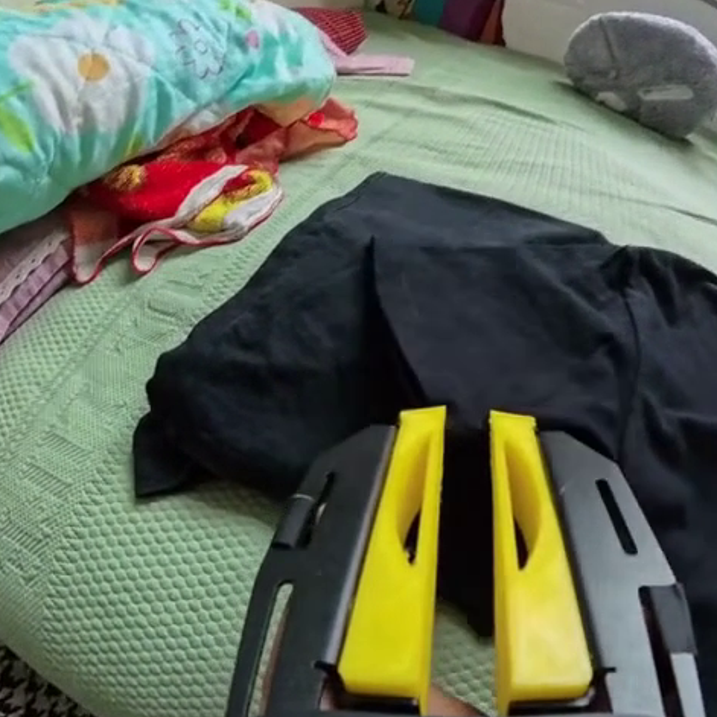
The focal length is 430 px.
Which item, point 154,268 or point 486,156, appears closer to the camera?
point 154,268

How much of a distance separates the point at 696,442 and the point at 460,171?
462 mm

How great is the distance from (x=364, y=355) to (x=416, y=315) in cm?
5.3

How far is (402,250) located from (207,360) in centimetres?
18.7

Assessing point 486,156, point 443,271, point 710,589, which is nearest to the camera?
point 710,589

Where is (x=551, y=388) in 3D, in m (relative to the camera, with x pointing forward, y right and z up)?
(0.285, 0.138, -0.019)

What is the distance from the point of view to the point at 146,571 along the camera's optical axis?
24.3 centimetres

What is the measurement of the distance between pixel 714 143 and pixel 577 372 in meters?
1.492

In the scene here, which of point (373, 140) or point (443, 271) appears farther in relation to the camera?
point (373, 140)

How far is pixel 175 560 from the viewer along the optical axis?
25.0cm

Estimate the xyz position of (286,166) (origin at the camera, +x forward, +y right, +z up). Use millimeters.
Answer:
(561, -104, 255)

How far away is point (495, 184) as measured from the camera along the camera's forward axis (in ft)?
1.776

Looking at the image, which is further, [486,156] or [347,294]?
[486,156]

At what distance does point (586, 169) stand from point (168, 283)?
2.065ft

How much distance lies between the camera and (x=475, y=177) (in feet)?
1.824

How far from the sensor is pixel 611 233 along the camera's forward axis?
1.544ft

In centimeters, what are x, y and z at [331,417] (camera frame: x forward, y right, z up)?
(28.6, -1.9, -3.9)

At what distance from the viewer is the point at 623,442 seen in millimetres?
255

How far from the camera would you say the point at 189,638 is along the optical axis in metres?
0.220

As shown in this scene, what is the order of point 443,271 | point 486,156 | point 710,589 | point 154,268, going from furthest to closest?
point 486,156 → point 154,268 → point 443,271 → point 710,589

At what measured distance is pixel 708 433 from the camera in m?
0.277

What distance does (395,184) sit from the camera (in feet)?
1.588

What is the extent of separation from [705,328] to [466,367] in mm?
306
